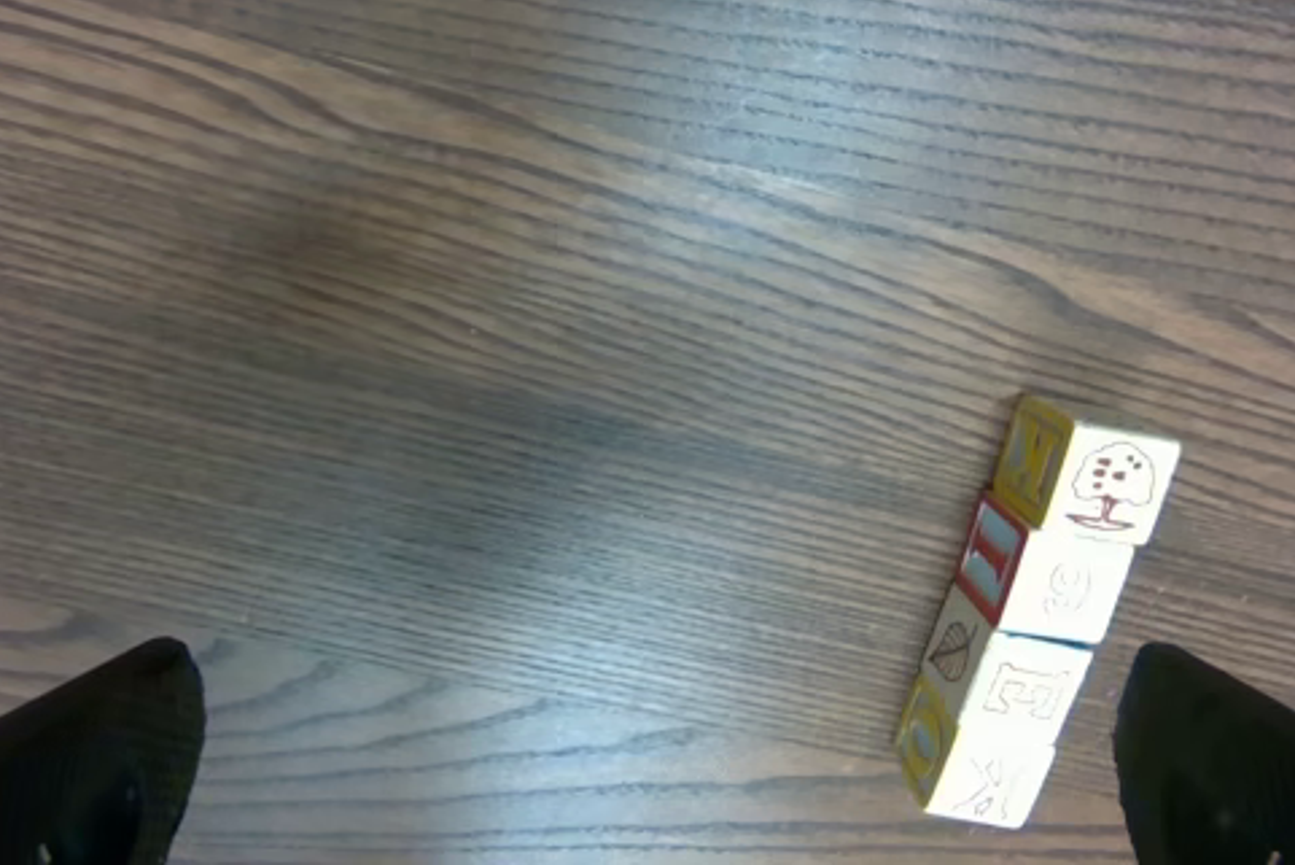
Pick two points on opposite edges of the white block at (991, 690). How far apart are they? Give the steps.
True size ≈ 3.0 cm
Edge pixels: (972, 732), (1016, 637)
Apparent size = √((1016 − 972)² + (732 − 637)²) = 105 px
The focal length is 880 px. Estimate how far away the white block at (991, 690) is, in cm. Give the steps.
Depth = focal length × true size ÷ apparent size = 880 × 3.0 ÷ 105 = 25.1 cm
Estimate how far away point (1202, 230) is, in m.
0.240
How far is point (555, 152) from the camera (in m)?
0.222
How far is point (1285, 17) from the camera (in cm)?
22.6
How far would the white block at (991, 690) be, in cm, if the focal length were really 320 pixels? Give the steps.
Depth = focal length × true size ÷ apparent size = 320 × 3.0 ÷ 105 = 9.1 cm
